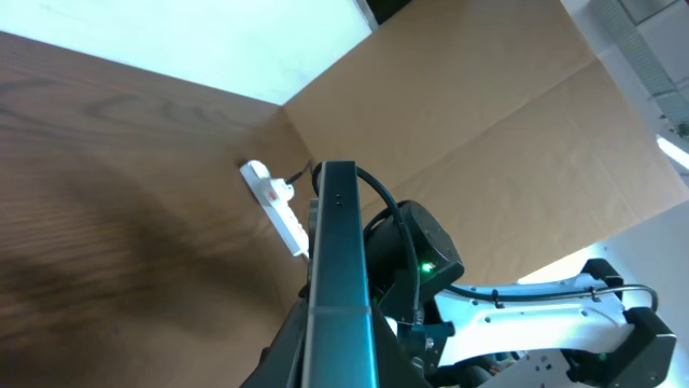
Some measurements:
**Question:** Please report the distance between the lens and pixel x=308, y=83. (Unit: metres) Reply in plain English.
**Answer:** Roughly 1.108 m from the viewpoint.

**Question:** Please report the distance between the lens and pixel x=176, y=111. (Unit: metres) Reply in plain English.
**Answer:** Roughly 0.626 m from the viewpoint.

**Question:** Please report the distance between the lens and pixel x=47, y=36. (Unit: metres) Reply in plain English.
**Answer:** Roughly 0.452 m from the viewpoint.

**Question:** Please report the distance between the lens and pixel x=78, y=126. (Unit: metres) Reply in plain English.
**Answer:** Roughly 0.428 m from the viewpoint.

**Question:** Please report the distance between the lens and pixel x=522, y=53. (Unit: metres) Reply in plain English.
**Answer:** Roughly 0.918 m from the viewpoint.

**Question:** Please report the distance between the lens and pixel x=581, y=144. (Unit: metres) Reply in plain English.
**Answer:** Roughly 0.909 m from the viewpoint.

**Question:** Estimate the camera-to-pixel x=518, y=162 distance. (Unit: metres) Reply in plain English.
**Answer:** It's 0.955 m away.

